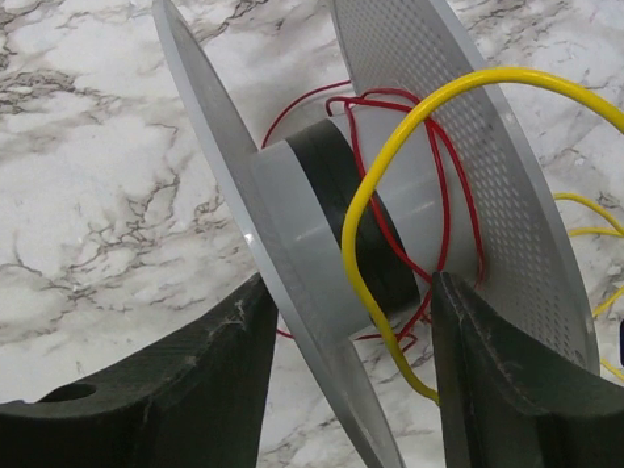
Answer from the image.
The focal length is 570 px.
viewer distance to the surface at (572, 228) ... 12.5 inches
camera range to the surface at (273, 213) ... 6.8 inches
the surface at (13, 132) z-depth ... 13.1 inches
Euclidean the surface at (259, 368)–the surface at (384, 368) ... 8.3 inches
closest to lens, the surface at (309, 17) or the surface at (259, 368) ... the surface at (259, 368)
